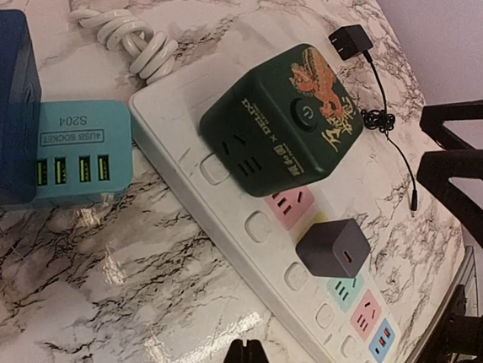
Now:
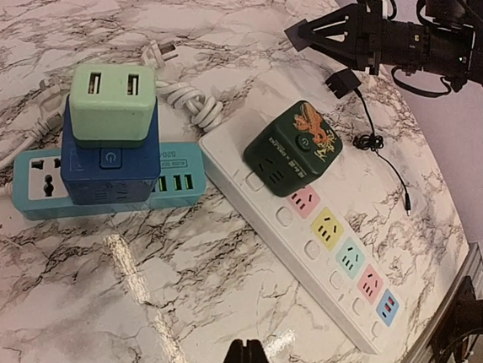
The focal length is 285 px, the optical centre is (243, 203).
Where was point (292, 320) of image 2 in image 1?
hidden
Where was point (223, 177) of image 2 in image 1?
[165, 160]
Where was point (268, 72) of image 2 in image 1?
[255, 13]
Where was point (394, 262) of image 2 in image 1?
[392, 275]
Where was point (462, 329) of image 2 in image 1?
[452, 348]
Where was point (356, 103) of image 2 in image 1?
[363, 69]
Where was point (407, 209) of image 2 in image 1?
[413, 209]
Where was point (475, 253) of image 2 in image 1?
[470, 258]
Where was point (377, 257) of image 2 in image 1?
[374, 269]
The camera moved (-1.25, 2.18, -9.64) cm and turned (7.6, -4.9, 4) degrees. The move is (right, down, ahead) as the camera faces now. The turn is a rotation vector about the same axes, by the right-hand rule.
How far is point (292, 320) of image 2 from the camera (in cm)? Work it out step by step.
In image 1: hidden, so can't triangulate
Estimated depth: about 26.5 cm
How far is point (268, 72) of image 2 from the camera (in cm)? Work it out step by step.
In image 1: (255, 13)
Lens distortion: too large to triangulate
Estimated depth: about 34.9 cm
